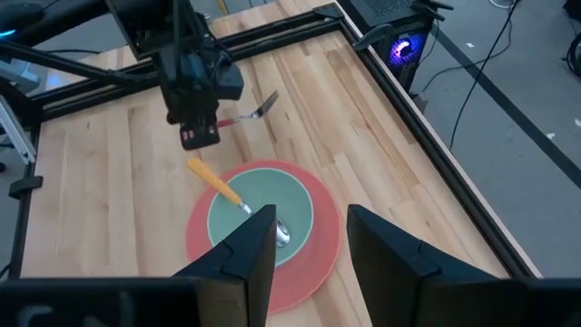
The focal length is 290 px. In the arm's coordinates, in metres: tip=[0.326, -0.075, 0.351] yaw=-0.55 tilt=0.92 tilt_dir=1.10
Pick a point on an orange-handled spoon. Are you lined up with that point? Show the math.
Orange-handled spoon: pixel (196, 164)
Going straight down, the gripper lands at: (323, 311)
Gap right in the image ≈ -0.168 m
Gap up in the image ≈ 0.178 m
Image right, in the arm's axes = (cos(yaw), sin(yaw)) = (cos(-0.55), sin(-0.55)) = (0.853, -0.523)
Image up, in the arm's axes = (-sin(yaw), cos(yaw)) = (0.523, 0.853)
Move = gap right × image right + gap up × image up = -0.168 × (0.853, -0.523) + 0.178 × (0.523, 0.853) = (-0.050, 0.240) m
Goal = tip + move = (0.326, -0.075) + (-0.050, 0.240) = (0.276, 0.165) m
Length of the move = √((-0.050)² + 0.240²) = 0.245 m
Lined up (within 0.02 m)? 0.245 ≥ 0.02, so no
